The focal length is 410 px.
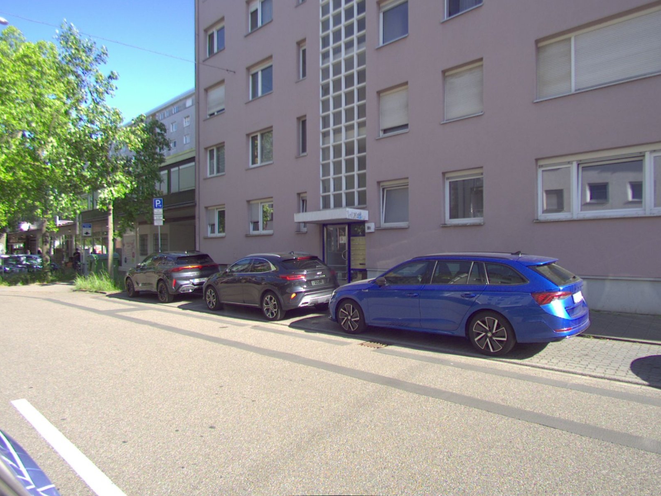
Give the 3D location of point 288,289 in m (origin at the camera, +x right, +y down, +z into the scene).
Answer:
(-0.92, 0.88, 9.08)

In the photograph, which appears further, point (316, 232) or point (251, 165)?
point (251, 165)

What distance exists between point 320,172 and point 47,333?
30.3 ft

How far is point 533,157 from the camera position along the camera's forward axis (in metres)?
9.62

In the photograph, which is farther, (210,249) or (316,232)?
(210,249)

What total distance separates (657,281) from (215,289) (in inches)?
398

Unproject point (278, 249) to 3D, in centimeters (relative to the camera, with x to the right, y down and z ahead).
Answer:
(-202, 3, 1599)

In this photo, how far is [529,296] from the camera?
18.5 feet

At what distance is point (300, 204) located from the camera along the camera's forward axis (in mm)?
15379

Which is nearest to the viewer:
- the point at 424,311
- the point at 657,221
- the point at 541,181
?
the point at 424,311

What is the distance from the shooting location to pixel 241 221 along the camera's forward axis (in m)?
17.6

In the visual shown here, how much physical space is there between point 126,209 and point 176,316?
1167 cm

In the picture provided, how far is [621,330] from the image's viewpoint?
6.89 m

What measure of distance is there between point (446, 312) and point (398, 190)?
272 inches

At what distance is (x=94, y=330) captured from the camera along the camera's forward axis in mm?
8340

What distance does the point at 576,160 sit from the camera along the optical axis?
30.2ft

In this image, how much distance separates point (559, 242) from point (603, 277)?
112cm

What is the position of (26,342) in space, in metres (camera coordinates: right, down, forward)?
(-5.32, 1.61, 7.34)

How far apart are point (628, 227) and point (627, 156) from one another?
5.05 feet

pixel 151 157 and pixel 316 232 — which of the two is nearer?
pixel 316 232

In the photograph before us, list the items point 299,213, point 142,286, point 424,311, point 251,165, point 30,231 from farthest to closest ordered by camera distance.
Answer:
point 30,231 > point 251,165 > point 299,213 > point 142,286 > point 424,311

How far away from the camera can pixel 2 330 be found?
8728mm

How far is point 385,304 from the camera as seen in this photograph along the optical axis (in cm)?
717
